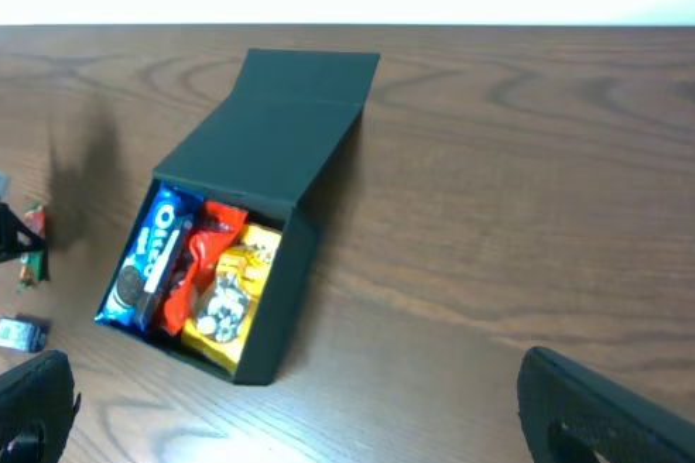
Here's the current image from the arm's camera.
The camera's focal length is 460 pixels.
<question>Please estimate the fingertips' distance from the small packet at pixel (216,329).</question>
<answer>roughly 402 millimetres</answer>
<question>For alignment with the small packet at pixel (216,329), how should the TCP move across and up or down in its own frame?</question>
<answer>left 78 millimetres, then down 236 millimetres</answer>
